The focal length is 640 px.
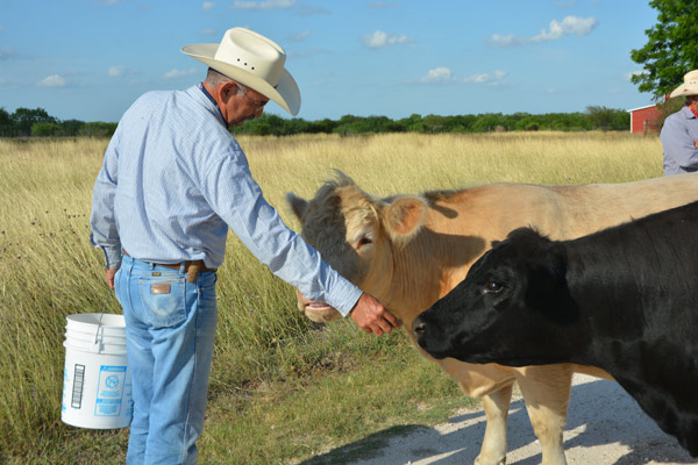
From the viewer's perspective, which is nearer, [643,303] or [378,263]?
[643,303]

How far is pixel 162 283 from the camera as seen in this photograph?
119 inches

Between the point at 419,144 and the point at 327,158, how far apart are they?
199 inches

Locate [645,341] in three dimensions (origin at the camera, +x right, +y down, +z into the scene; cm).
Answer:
(136, 50, 295)

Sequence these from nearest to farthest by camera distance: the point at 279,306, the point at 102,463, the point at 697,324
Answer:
the point at 697,324 → the point at 102,463 → the point at 279,306

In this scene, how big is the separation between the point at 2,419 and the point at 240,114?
3.23 meters

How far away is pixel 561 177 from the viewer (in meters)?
13.7

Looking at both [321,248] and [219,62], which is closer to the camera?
[219,62]

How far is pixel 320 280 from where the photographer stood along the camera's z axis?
2.92 meters

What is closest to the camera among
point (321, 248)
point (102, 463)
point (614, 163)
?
point (321, 248)

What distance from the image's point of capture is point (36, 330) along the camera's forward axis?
5.84 m

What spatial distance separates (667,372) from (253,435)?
9.93ft

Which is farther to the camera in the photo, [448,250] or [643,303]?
[448,250]

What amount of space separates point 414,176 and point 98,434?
9.01m

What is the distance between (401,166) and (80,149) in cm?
1157

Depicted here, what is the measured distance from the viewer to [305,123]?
1849 inches

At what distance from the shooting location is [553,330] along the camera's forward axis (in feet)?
9.84

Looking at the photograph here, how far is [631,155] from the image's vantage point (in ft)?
58.8

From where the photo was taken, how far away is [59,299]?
20.8 ft

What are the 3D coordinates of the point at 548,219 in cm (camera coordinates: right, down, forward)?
(124, -8, 400)

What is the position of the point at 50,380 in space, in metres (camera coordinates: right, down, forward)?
(-2.40, 1.19, 5.17)

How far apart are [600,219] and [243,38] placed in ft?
8.01

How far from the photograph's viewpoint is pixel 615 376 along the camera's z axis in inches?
121
